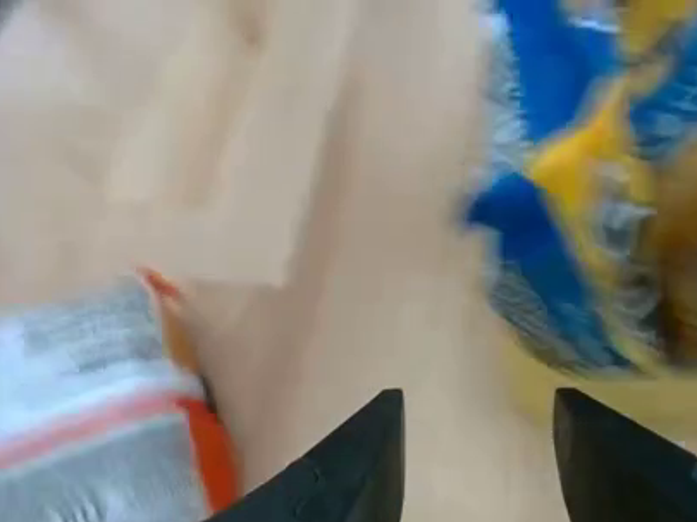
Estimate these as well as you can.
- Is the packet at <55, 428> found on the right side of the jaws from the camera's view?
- No
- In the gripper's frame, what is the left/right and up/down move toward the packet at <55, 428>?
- The gripper should go 12 cm left and 3 cm down.
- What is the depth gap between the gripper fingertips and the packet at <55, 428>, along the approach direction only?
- I'd say 4 cm.
